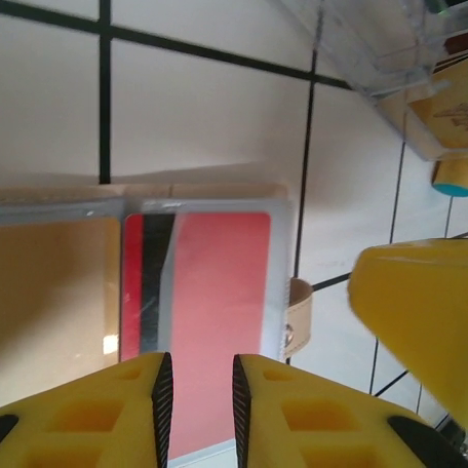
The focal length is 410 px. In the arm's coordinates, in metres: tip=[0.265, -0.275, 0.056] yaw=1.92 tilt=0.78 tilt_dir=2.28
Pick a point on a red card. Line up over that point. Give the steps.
Red card: at (215, 314)
Going straight down, the gripper lands at: (122, 322)
Gap right in the image ≈ 0.034 m
Gap up in the image ≈ -0.006 m
Image right, in the arm's axes = (cos(yaw), sin(yaw)) = (cos(1.92), sin(1.92)) = (-0.342, 0.940)
Image up, in the arm's axes = (-sin(yaw), cos(yaw)) = (-0.940, -0.342)
Move = gap right × image right + gap up × image up = 0.034 × (-0.342, 0.940) + (-0.006) × (-0.940, -0.342) = (-0.006, 0.034) m
Target = tip + move = (0.265, -0.275) + (-0.006, 0.034) = (0.259, -0.241) m
Distance to move = √((-0.006)² + 0.034²) = 0.035 m
Lined up before the move (within 0.02 m)? 0.035 ≥ 0.02, so no
